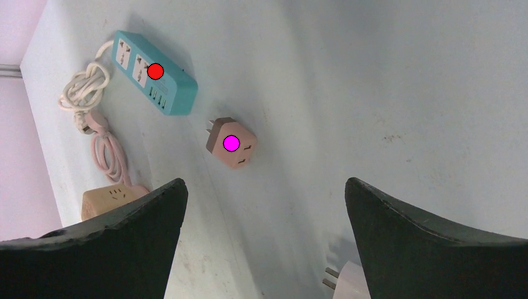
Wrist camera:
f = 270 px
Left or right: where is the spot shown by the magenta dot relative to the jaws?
left
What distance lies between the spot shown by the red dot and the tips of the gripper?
25.3cm
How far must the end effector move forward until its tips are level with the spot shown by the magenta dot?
10.0cm
